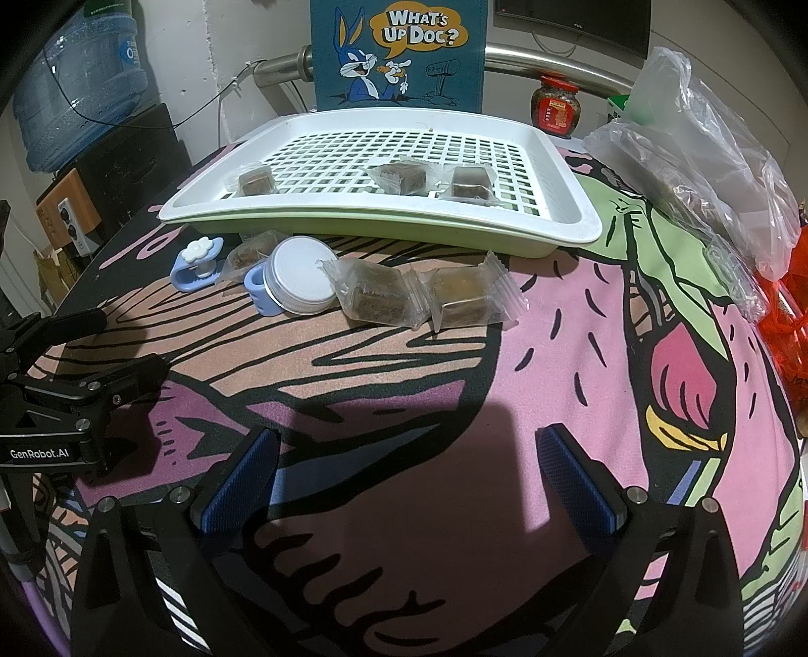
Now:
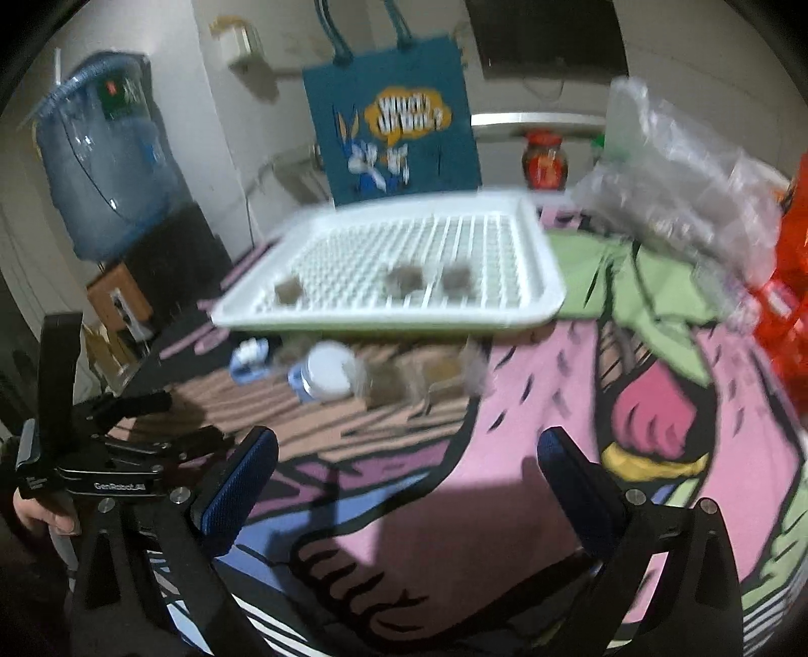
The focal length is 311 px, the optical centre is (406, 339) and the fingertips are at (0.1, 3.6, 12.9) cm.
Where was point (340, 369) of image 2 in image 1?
[317, 270]
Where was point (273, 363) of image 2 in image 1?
[227, 264]
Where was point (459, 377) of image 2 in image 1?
[481, 294]
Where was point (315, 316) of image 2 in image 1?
[286, 202]
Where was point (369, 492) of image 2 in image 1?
[354, 448]
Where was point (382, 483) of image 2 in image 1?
[373, 436]
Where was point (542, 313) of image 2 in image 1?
[577, 234]
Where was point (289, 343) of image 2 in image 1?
[250, 240]
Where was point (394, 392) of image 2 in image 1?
[391, 305]
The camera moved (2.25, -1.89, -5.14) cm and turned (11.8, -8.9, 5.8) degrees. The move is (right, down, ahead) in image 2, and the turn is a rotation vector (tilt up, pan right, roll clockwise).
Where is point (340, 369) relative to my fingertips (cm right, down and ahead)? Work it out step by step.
Match in image 1: (317, 270)
Lens distortion: too large to triangulate
Depth ≈ 20.2 cm
Right of the camera = (x - centre x) · depth / focal length = (340 - 406) · 20.2 / 311 = -4.3 cm
Down from the camera = (y - centre y) · depth / focal length = (369 - 339) · 20.2 / 311 = 1.9 cm
From the fingertips = (right, down, depth) - fingertips = (-4.3, 1.9, 20.2) - (0.1, 3.6, 12.9) = (-4.4, -1.7, 7.3) cm
Between the fingers? no
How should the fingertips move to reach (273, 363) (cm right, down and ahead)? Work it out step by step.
Match in image 1: (227, 264)
Lens distortion: too large to triangulate
Depth ≈ 22.4 cm
Right of the camera ≈ -10.3 cm
Down from the camera ≈ 1.9 cm
From the fingertips = (right, down, depth) - fingertips = (-10.3, 1.9, 22.4) - (0.1, 3.6, 12.9) = (-10.4, -1.7, 9.5) cm
Between the fingers? no
